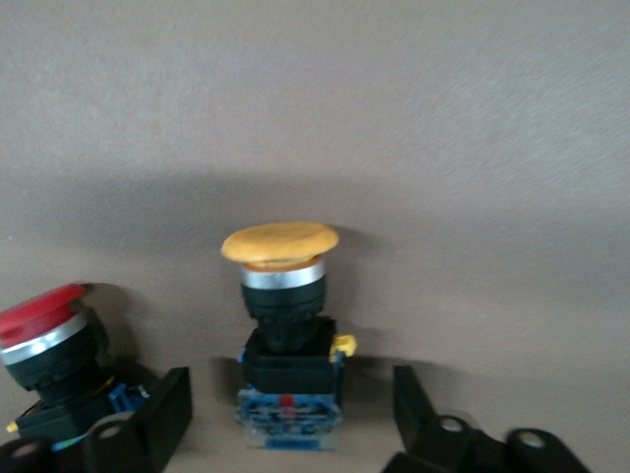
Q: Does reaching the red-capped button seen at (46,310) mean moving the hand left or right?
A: Left
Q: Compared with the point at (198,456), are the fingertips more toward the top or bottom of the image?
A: Top
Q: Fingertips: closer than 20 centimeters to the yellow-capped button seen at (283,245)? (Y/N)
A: Y
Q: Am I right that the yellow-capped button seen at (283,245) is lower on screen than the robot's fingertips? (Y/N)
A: N
